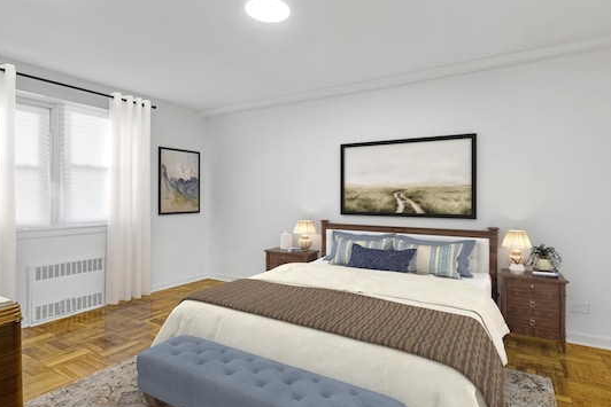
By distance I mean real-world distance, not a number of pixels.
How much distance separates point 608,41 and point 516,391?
9.69 feet

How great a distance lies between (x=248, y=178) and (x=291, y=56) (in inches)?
88.7

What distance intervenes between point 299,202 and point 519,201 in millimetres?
2616

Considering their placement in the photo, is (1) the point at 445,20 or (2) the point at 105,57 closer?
(1) the point at 445,20

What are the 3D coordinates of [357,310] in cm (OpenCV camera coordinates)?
(34, 70, 230)

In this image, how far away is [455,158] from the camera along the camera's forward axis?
3.77m

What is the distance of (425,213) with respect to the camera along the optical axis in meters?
3.92

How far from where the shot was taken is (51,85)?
391 cm

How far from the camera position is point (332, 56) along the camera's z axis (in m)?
3.48

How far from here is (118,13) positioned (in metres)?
2.71

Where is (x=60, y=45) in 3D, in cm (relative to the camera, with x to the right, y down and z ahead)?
(-216, -140, 328)

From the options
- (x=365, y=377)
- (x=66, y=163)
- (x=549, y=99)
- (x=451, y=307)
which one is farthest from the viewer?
(x=66, y=163)

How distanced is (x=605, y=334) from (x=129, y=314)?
4.74 m

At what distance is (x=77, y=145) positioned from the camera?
13.8ft

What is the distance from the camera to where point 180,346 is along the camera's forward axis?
208cm

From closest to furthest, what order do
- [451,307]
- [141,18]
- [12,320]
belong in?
[12,320] < [451,307] < [141,18]

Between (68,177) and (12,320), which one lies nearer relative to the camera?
(12,320)

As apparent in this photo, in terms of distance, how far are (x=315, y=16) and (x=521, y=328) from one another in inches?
124

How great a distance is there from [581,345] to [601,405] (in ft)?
3.71

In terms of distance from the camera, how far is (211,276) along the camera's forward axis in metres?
5.75

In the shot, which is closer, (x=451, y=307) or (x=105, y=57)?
(x=451, y=307)

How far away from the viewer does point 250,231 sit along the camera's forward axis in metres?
5.34

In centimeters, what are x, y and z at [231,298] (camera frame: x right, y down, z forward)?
(-53, 69, 257)
